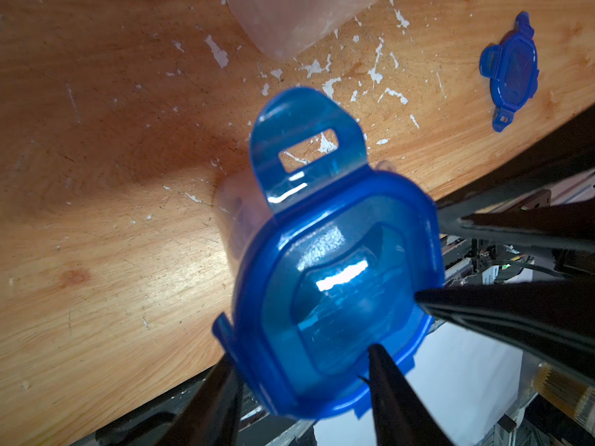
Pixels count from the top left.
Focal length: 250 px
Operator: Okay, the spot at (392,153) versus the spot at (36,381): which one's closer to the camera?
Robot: spot at (36,381)
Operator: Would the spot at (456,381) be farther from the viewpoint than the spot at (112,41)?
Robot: yes
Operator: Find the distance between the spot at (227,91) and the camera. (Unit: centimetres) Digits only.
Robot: 18.5
